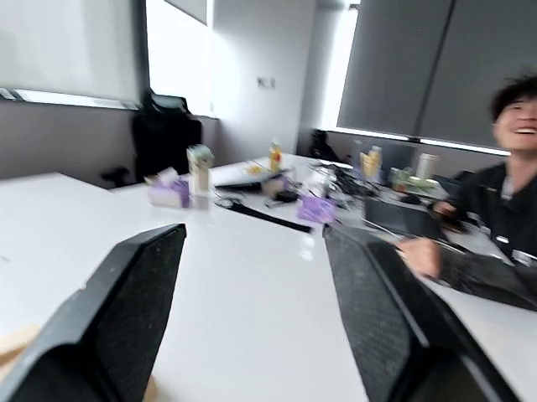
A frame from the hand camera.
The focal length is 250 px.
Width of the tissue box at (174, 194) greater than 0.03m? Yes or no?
Yes.
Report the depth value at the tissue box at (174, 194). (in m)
Approx. 0.736m.
